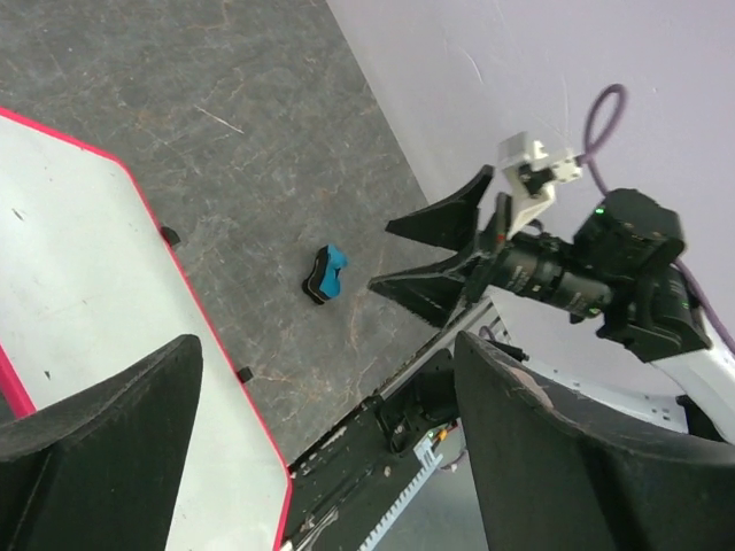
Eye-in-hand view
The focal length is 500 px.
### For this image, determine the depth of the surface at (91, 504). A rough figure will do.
approximately 8 centimeters

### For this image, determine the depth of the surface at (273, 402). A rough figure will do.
approximately 52 centimeters

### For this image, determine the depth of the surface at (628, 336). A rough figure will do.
approximately 45 centimeters

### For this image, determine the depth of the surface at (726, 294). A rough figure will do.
approximately 74 centimeters

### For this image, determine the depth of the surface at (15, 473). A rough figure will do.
approximately 6 centimeters

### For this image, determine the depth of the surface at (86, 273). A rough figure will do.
approximately 29 centimeters

